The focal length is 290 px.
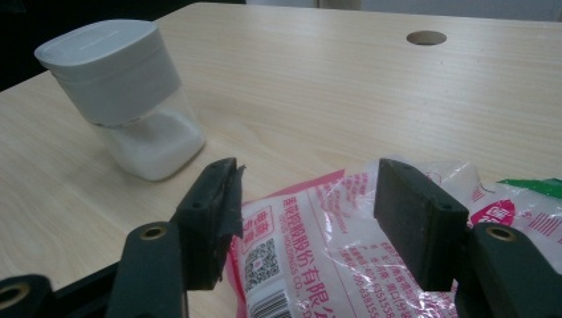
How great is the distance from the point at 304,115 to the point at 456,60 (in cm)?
20.2

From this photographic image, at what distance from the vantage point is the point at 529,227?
0.138 m

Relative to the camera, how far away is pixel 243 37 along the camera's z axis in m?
0.480

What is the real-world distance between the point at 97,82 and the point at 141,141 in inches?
2.23

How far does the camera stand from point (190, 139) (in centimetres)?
26.5

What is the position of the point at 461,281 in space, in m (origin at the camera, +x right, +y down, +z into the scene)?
(0.043, 0.029, 0.068)

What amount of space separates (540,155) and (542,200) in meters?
0.103

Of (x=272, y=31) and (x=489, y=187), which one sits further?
(x=272, y=31)

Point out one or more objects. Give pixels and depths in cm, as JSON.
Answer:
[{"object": "container", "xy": [125, 85], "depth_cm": 19.8}, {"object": "bag", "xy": [318, 244], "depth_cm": 13.4}]

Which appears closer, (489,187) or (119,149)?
(489,187)

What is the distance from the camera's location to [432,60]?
1.140 feet

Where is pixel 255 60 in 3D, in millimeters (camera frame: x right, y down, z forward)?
(-36, -142, 414)

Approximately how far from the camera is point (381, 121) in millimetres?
279

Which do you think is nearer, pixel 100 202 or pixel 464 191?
pixel 464 191

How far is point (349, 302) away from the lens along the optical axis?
112mm

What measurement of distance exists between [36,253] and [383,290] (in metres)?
0.258

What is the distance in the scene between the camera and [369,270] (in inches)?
4.72

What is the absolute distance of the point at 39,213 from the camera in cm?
25.5
